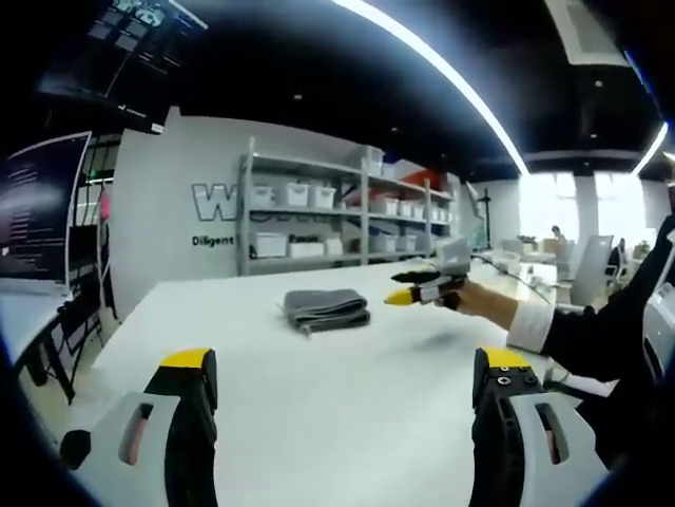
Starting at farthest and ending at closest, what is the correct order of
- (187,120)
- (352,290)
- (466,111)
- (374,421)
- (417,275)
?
1. (466,111)
2. (187,120)
3. (352,290)
4. (417,275)
5. (374,421)

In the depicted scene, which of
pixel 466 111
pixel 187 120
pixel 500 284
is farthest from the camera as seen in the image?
pixel 466 111

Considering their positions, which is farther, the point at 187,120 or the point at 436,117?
the point at 436,117

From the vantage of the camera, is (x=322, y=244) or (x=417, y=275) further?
(x=322, y=244)

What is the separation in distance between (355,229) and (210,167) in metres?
2.392

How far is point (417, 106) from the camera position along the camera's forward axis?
253.1 cm

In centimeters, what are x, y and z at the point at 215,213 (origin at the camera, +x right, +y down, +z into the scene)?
(-152.3, -46.4, 237.7)

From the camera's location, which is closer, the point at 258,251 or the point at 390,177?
the point at 258,251

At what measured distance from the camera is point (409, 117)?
9.302 feet

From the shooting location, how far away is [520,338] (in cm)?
29.4

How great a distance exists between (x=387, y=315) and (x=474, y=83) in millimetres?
3006

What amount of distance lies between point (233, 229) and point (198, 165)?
947mm

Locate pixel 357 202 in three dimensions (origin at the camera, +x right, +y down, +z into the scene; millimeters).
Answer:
(246, -800, 3523)

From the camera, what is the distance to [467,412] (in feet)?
0.604

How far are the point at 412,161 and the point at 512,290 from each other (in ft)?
14.303

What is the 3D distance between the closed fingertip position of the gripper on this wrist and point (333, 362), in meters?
0.247

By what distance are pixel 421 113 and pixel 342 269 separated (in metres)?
2.800

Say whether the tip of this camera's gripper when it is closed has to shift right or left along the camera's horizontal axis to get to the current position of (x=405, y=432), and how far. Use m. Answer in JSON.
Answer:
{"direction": "right", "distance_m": 0.071}

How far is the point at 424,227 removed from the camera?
4430 mm

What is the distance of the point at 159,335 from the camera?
339 millimetres

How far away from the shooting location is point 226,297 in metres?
0.690

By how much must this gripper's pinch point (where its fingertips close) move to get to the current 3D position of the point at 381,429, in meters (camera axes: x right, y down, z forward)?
(0.045, 0.140, 0.059)

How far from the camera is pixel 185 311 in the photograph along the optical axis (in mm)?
508

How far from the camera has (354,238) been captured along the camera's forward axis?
3.580 metres

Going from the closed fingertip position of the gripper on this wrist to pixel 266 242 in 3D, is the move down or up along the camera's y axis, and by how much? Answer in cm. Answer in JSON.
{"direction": "up", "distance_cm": 16.2}

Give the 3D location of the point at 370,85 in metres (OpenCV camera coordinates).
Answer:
(0.353, -2.025, 2.146)

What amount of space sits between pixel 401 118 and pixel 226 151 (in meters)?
2.543
